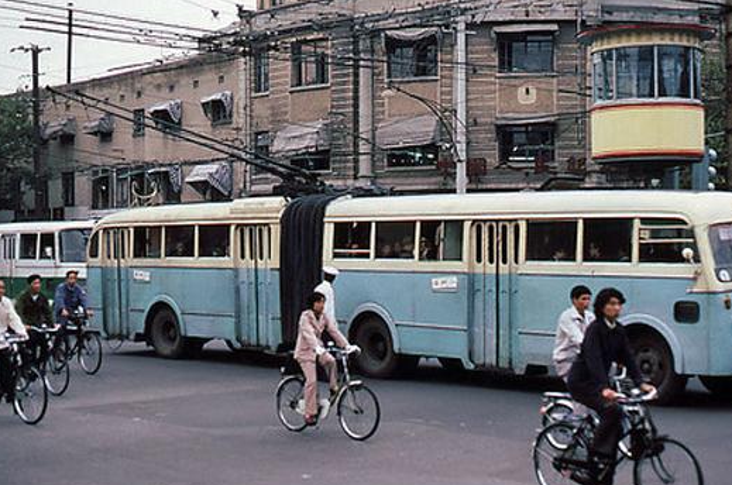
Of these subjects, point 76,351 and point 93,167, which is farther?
point 93,167

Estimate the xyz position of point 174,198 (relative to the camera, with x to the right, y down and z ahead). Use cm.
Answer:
(-769, -178, 4917)

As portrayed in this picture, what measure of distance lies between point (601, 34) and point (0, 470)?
70.8 ft

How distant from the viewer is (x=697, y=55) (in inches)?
1177

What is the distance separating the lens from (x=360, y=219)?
66.4 ft

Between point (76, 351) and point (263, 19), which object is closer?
point (76, 351)

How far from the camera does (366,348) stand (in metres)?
20.0

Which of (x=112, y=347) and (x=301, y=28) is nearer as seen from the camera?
(x=112, y=347)

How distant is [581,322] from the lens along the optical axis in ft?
37.3

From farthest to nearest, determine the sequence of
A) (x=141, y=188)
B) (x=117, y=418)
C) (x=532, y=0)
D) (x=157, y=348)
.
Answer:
1. (x=141, y=188)
2. (x=532, y=0)
3. (x=157, y=348)
4. (x=117, y=418)

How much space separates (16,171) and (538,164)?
1099 inches

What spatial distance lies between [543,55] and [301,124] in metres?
9.33

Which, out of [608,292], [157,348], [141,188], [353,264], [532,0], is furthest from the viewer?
[141,188]

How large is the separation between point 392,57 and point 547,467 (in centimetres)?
3270

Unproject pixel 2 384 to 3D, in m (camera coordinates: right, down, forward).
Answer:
(-4.47, 1.74, 15.07)

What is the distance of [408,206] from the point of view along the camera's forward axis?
19439 mm

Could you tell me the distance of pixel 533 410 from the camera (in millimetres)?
15522

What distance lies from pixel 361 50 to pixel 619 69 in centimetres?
1453

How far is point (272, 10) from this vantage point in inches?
1757

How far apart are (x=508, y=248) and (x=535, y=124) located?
73.6 ft

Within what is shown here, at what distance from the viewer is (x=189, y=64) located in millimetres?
49145

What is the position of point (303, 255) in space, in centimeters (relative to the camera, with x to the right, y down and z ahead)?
(-107, 23, 2112)

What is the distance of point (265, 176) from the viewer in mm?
45597
